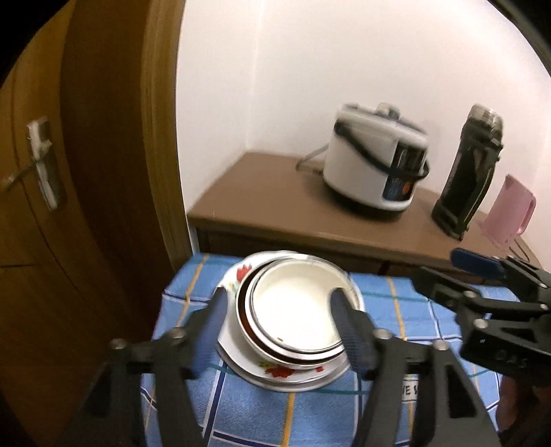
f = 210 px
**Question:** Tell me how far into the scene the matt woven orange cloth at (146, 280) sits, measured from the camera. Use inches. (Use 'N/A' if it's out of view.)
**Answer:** N/A

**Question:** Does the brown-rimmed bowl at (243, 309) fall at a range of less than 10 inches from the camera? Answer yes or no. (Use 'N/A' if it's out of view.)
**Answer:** yes

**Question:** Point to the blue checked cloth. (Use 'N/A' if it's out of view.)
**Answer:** (193, 285)

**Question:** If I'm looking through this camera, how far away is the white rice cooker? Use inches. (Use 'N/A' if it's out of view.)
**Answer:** 11.9 inches

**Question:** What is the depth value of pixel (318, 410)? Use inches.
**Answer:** 6.7 inches

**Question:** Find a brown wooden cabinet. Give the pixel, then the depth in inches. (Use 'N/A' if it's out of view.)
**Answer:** (269, 199), 15.7 inches

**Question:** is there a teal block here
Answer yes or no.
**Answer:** no

